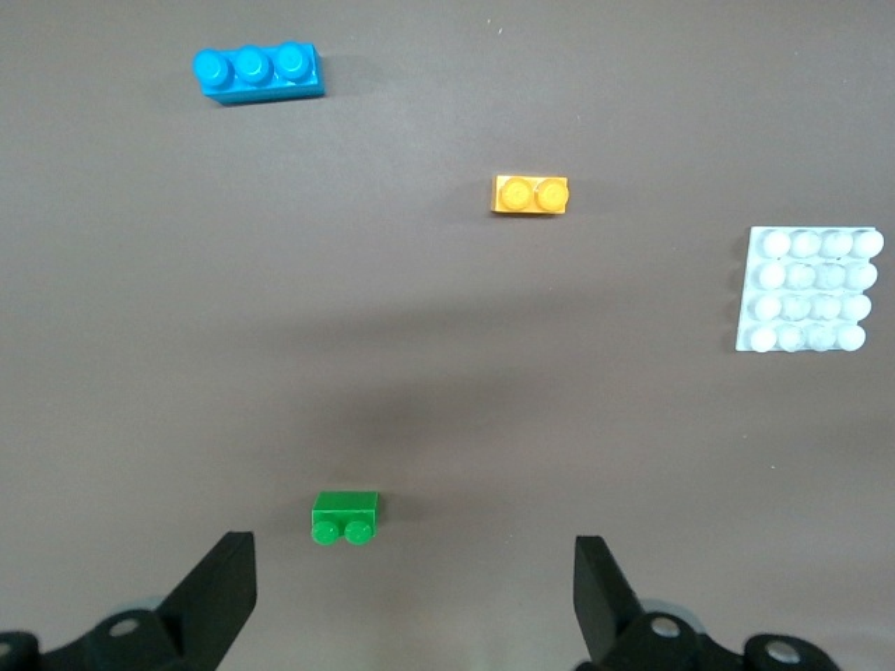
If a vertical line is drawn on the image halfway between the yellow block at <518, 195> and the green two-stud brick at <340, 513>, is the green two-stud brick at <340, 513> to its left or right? left
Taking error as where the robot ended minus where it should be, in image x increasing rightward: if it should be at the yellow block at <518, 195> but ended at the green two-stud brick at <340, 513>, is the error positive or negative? negative
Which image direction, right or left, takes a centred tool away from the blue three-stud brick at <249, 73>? right
